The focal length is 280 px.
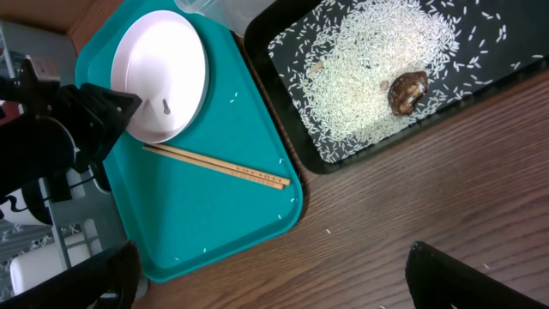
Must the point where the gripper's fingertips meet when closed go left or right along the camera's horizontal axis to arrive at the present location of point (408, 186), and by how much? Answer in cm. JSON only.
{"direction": "right", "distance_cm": 13.7}

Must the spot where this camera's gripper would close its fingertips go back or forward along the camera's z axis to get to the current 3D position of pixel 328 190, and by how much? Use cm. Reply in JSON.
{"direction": "forward", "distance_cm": 21.9}

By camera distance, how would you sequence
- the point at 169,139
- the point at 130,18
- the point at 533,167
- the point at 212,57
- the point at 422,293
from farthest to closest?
the point at 130,18
the point at 169,139
the point at 212,57
the point at 533,167
the point at 422,293

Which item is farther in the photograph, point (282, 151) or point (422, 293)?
point (282, 151)

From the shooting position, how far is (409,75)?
260mm

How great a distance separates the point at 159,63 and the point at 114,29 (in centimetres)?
12.5

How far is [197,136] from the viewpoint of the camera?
38.9cm

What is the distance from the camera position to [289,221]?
1.056 feet

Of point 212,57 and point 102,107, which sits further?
point 212,57

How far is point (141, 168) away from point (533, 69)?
1.587ft

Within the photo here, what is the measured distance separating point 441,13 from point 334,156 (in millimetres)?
170

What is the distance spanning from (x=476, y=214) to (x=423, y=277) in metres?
0.221

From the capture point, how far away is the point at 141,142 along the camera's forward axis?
439 millimetres

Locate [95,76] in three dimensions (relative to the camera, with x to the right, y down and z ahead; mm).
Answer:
(-310, -135, 486)

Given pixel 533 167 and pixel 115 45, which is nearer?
pixel 533 167

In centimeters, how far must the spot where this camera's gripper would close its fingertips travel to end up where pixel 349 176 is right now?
22.5

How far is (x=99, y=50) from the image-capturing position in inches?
18.81

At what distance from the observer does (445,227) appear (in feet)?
0.868

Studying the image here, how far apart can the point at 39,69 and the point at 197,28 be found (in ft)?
0.635

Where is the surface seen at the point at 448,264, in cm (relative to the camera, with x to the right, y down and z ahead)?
(4.7, 3.0, 7.4)

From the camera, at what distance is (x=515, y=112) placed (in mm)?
239

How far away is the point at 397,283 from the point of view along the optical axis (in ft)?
0.936

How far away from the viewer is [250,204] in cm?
35.5

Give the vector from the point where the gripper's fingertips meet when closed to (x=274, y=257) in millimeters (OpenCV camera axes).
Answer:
(4, 95, 252)

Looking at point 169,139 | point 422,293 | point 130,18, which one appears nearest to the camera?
point 422,293

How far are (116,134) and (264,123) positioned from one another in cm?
17.8

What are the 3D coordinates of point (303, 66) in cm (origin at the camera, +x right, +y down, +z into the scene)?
(3.6, -10.0, 32.0)
